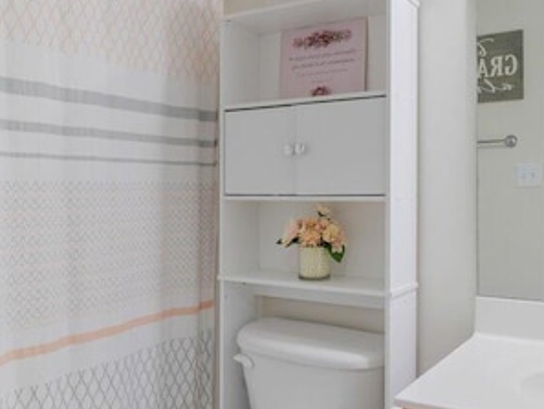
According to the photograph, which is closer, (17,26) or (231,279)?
(17,26)

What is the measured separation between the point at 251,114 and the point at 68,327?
0.79 m

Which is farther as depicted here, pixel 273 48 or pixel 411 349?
pixel 273 48

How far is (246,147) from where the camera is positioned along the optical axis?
173 cm

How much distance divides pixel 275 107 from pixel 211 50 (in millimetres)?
456

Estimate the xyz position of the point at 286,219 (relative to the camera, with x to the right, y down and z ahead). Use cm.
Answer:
(6, 5, 188)

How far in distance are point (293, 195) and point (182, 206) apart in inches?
17.4

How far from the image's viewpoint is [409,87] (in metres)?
1.53

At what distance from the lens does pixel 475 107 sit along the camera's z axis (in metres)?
1.48

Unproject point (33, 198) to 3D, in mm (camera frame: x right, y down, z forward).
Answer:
(-599, -17, 1507)

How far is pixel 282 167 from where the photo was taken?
166 centimetres

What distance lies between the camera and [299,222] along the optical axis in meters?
1.72

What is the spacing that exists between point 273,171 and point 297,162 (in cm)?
9

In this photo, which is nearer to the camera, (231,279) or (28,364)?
(28,364)

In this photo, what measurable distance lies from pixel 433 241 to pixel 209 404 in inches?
39.6

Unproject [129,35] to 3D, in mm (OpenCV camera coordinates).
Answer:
(-420, -507, 1719)

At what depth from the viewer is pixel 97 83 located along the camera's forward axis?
164 centimetres

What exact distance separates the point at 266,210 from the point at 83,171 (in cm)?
60

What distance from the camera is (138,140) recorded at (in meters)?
1.75

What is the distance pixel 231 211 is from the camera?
1.84 m

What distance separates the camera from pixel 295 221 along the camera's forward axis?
174cm
